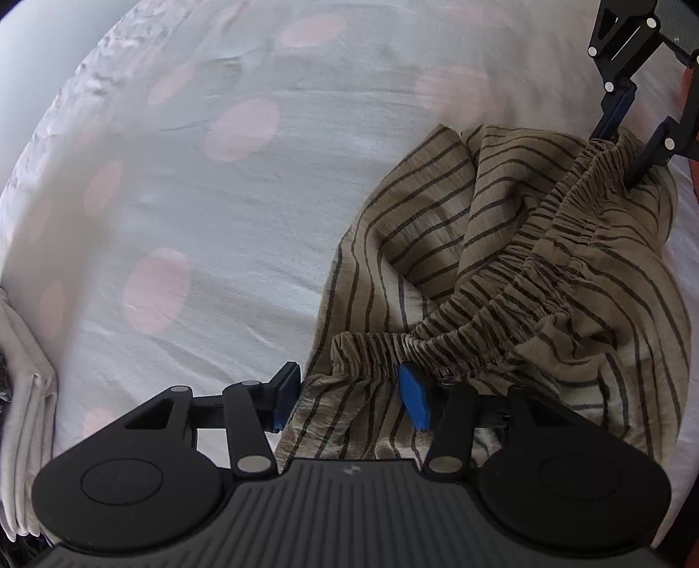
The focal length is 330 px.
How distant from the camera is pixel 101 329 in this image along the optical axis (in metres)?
0.22

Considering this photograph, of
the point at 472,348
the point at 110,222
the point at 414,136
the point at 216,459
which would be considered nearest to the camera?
the point at 472,348

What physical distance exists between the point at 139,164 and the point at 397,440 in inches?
12.96

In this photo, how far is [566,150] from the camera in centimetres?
14.3

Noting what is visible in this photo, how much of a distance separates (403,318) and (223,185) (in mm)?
168

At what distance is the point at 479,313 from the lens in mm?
130

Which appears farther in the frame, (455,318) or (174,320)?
(174,320)

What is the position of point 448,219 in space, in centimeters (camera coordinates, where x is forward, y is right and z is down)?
(15.7, 4.9, -3.6)

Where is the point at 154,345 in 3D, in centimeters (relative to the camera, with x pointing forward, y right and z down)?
(20.2, -14.2, 4.0)

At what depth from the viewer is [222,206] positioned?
21.6 cm

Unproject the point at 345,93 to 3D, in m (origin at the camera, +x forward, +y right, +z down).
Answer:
(0.218, -0.005, -0.151)

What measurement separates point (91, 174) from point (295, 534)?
0.44 m

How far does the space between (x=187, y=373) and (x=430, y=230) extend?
0.567 ft

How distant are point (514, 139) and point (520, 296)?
0.303 ft

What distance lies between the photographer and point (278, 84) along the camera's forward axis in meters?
0.24

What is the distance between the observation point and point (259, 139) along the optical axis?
0.23m

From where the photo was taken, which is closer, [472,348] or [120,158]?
[472,348]

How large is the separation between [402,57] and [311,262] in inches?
7.45

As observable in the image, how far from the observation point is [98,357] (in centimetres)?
21.4

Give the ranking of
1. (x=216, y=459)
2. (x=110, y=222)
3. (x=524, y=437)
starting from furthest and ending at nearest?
(x=110, y=222) → (x=216, y=459) → (x=524, y=437)

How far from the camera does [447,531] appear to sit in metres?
0.04

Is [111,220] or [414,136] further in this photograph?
[111,220]

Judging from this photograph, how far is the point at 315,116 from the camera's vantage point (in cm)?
21.8
